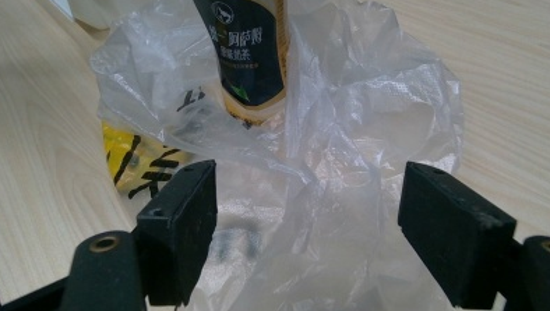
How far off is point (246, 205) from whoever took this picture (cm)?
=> About 19.6 cm.
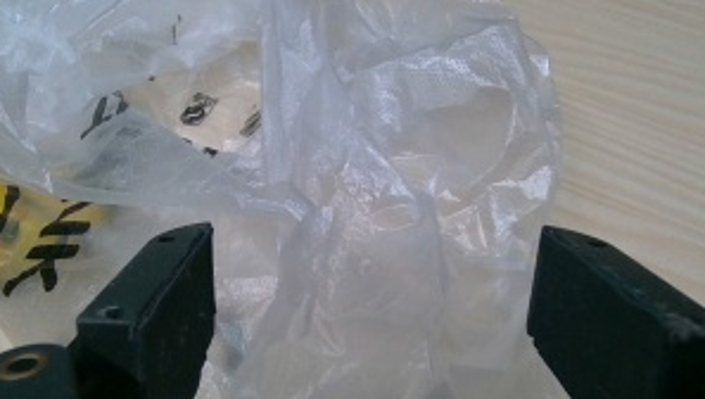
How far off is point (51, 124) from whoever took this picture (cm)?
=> About 21.1 cm.
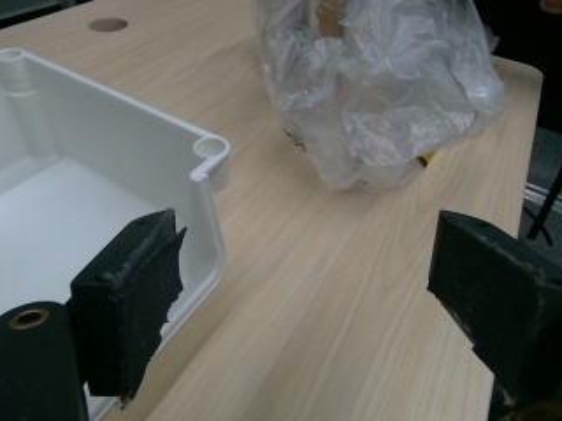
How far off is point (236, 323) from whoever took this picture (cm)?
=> About 21.8 cm.
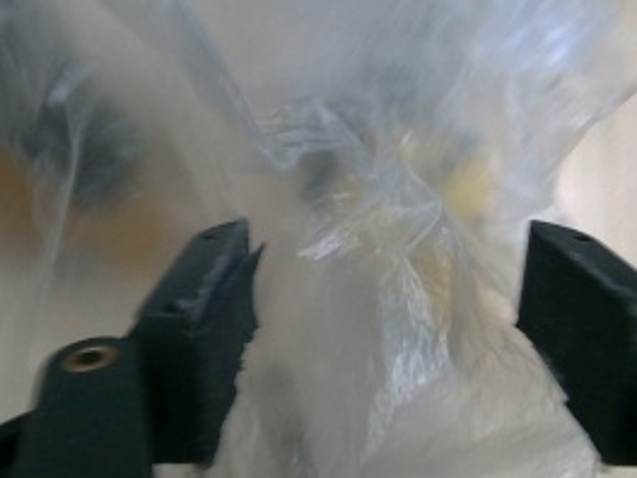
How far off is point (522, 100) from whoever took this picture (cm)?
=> About 19.3 cm.
